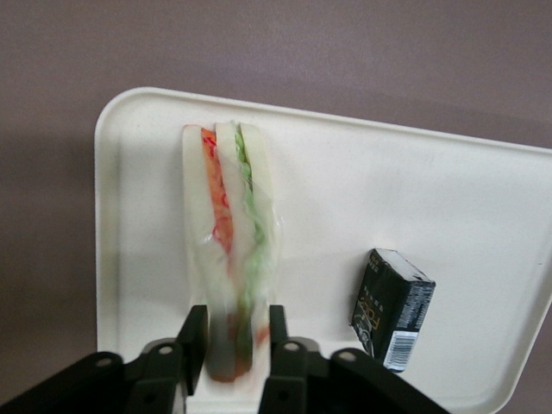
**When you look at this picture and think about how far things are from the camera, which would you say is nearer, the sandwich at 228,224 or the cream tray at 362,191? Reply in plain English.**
The sandwich.

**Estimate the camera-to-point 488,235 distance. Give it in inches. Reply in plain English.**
About 11.3 inches from the camera.

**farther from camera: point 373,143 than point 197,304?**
Yes

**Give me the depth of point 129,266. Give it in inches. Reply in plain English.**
I'd say 9.3 inches.

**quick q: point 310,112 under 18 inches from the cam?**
Yes

